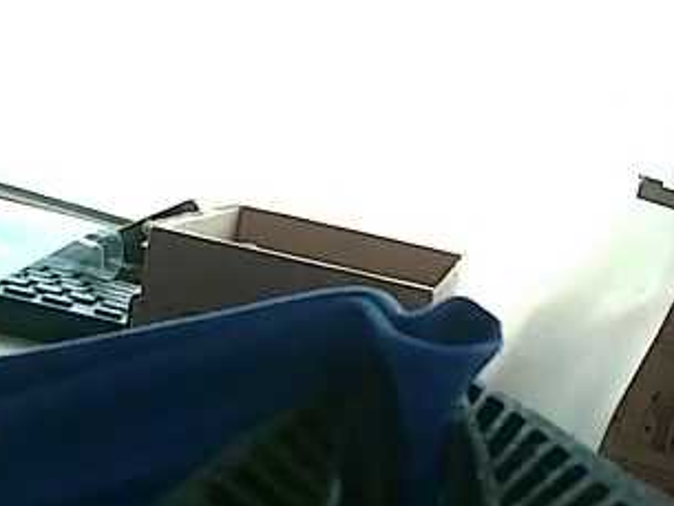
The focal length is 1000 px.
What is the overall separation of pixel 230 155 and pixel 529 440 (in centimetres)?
73.2

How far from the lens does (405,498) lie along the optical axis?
0.435 feet

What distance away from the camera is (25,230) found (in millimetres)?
736

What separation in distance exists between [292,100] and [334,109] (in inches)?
1.38

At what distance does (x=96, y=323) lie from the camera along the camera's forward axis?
0.588m

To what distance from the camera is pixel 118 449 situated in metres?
0.154

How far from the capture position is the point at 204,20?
822 mm

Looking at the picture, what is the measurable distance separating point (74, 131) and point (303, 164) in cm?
19.3

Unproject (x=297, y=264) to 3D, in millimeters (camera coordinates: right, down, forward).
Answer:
(-21, 6, 539)

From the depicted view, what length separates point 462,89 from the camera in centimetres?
78.3

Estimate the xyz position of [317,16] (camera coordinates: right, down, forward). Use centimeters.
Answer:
(-1.6, -18.9, 80.2)

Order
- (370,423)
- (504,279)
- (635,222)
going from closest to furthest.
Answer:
1. (370,423)
2. (635,222)
3. (504,279)

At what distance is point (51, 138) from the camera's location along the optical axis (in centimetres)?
85.9

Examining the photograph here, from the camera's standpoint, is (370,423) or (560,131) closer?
(370,423)

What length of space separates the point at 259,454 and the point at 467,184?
0.689m

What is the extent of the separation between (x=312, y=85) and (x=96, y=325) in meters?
0.305

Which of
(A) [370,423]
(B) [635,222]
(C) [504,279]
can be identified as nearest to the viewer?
(A) [370,423]

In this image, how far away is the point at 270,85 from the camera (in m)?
0.818

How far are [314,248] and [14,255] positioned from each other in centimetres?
19.3

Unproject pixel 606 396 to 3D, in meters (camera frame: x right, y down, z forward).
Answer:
(0.145, 0.078, 0.533)

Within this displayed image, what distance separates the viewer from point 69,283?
63.9cm

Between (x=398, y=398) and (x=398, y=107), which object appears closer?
(x=398, y=398)
